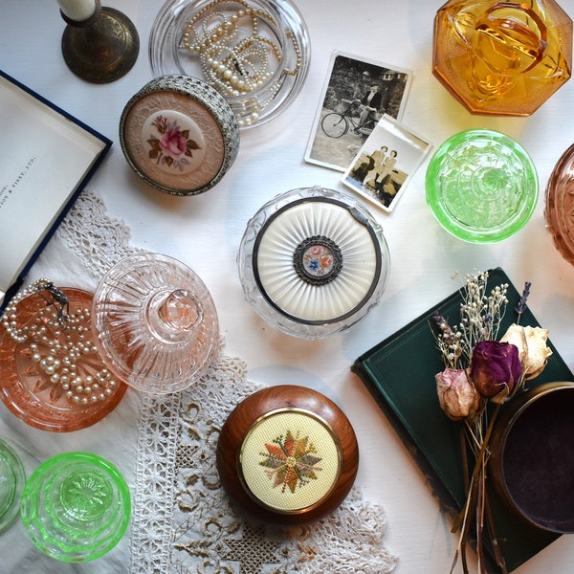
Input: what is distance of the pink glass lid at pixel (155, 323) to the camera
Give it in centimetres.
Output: Looks like 72.7 cm.
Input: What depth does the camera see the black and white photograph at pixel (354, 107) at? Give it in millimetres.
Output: 771 mm.
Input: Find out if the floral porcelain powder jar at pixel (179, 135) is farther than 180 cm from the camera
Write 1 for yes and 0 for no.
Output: 0
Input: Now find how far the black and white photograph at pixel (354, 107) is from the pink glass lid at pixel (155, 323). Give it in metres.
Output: 0.220 m
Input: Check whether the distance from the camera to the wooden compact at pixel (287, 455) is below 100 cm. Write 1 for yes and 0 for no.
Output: 1
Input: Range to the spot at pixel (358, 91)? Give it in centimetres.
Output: 77.2 cm.
